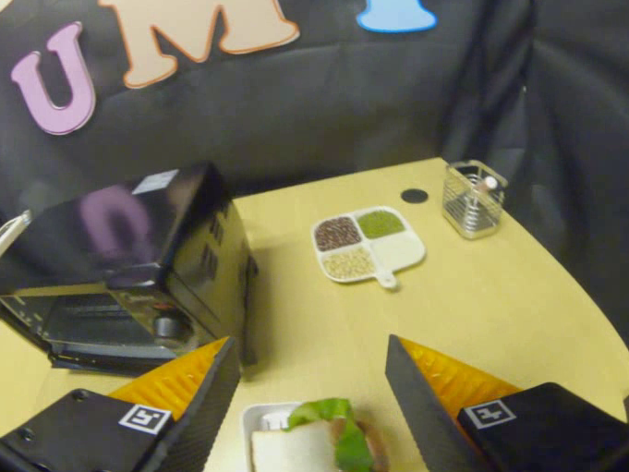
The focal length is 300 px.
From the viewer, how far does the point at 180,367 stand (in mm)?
107

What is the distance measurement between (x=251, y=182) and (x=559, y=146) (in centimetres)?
79.3

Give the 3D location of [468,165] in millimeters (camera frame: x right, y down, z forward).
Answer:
(260, -133, 451)

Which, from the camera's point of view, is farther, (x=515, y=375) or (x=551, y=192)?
(x=551, y=192)

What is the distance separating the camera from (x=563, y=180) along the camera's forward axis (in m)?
0.580

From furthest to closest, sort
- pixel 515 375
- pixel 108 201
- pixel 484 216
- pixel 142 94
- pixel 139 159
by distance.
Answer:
pixel 139 159
pixel 142 94
pixel 484 216
pixel 108 201
pixel 515 375

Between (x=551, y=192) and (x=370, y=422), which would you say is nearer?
(x=370, y=422)

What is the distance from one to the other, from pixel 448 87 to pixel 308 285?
56.4 centimetres

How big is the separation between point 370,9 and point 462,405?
67.1 cm

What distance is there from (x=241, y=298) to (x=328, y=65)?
517 millimetres

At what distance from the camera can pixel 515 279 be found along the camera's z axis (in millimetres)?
348

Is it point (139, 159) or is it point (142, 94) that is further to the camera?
point (139, 159)

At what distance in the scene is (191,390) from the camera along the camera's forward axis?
90 mm

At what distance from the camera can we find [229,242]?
370mm

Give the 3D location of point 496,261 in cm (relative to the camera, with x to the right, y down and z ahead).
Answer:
(26.0, 4.5, 37.7)

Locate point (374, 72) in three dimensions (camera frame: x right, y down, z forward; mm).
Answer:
(123, -382, 527)

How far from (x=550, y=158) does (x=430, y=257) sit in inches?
22.03

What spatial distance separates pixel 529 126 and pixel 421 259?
59.8 centimetres

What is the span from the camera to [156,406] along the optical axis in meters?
0.074

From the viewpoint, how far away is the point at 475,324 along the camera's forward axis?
314mm

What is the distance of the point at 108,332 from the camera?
34.0 centimetres

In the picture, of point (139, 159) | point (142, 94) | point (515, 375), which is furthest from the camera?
point (139, 159)

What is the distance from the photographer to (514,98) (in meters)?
0.583
